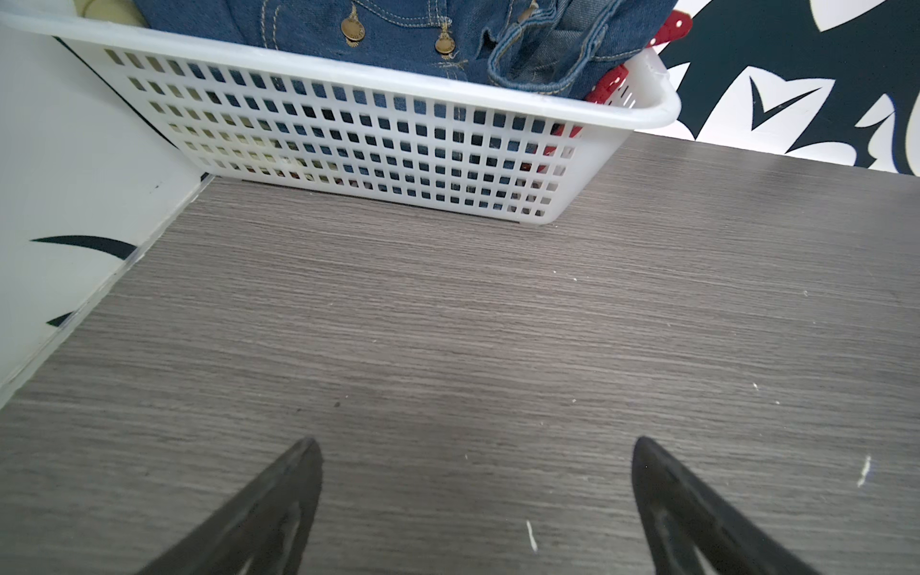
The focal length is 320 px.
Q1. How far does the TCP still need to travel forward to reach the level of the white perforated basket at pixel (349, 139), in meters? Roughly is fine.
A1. 0.16 m

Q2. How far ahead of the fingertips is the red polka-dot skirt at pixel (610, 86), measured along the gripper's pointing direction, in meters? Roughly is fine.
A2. 0.19 m

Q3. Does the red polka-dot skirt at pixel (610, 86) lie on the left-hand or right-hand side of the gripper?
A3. right

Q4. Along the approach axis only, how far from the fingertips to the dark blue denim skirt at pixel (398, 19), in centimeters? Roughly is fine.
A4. 26 cm

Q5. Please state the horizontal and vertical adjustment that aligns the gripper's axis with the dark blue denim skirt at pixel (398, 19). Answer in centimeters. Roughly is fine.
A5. left by 5 cm, then up by 15 cm

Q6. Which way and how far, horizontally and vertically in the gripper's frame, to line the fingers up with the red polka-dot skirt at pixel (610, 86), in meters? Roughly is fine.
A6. right by 0.10 m, then up by 0.10 m

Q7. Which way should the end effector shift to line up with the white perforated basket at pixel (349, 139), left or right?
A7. left

